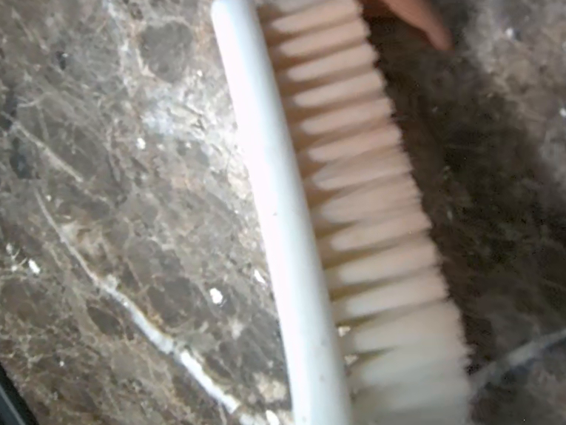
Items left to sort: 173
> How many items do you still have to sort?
173 items
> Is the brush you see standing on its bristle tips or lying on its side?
Lying on its side
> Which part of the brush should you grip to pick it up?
Its hard white back
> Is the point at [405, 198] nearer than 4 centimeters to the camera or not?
No.
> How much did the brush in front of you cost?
I can't tell from the photo
